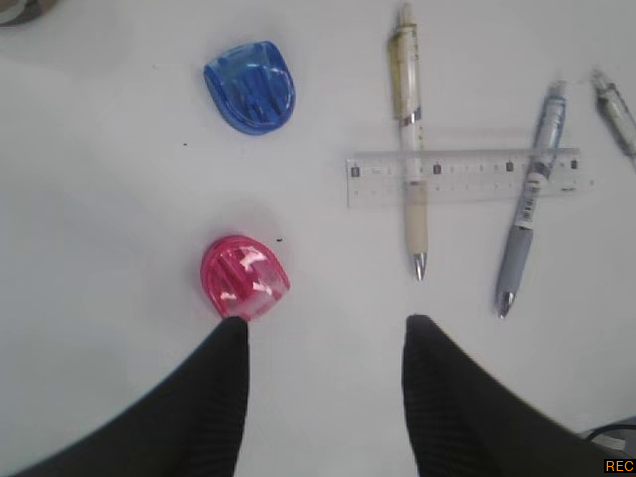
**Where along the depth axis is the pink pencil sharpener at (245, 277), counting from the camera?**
9.0 inches

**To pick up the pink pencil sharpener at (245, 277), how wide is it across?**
1.4 inches

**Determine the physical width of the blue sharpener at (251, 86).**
1.5 inches

